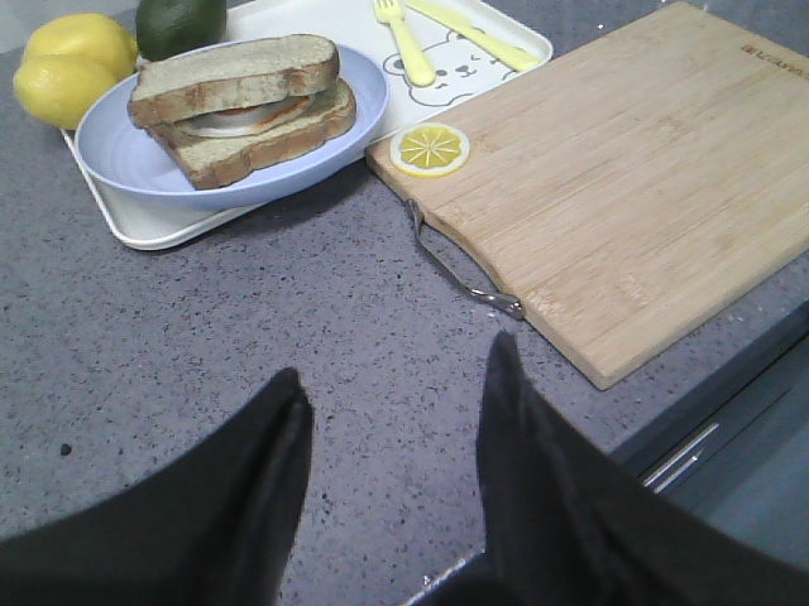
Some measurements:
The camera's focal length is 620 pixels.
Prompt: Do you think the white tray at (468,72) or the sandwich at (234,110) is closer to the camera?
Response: the sandwich

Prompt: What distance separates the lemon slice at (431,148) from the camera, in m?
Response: 0.436 meters

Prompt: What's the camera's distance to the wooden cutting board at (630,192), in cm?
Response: 39.9 centimeters

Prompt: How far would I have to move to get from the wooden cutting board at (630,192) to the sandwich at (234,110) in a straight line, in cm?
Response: 26.8 centimeters

